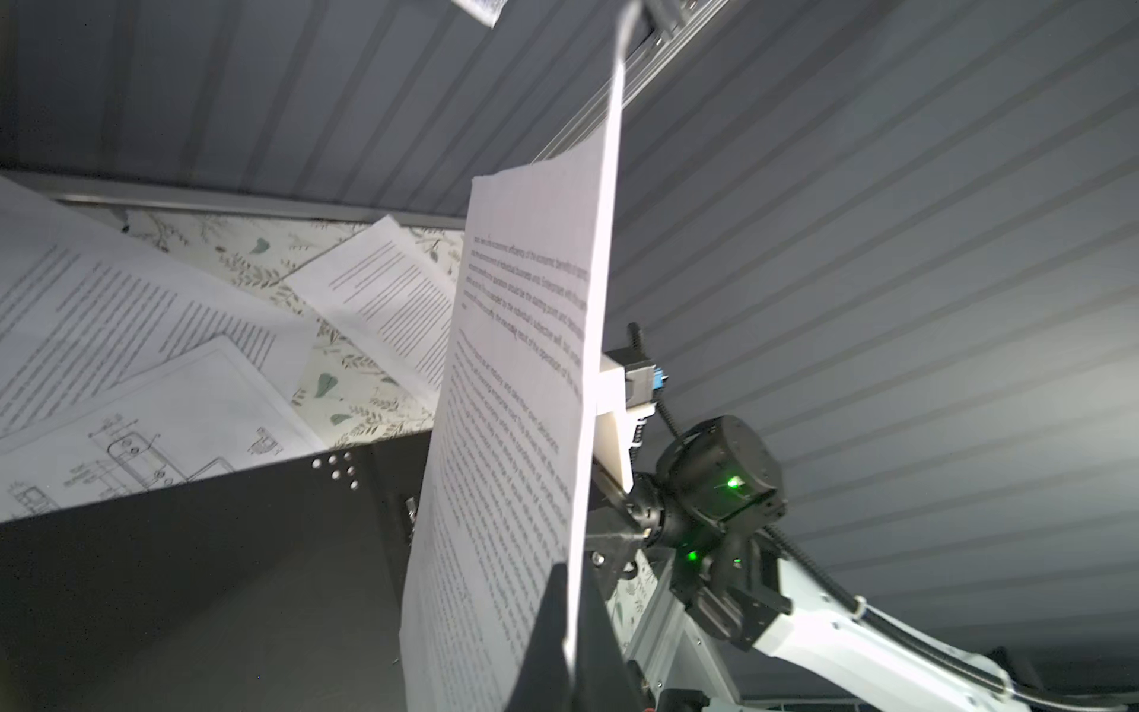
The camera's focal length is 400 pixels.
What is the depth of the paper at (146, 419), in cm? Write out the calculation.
Physical size ≈ 9.0 cm
Edge pixels: (136, 376), (162, 486)
Apparent size = √((162 − 136)² + (486 − 376)²) = 113 px
Depth = focal length × physical size ÷ apparent size = 400 × 9.0 ÷ 113 = 31.9 cm
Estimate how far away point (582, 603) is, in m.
0.078
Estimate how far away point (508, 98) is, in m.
0.567
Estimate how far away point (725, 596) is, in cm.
30.8
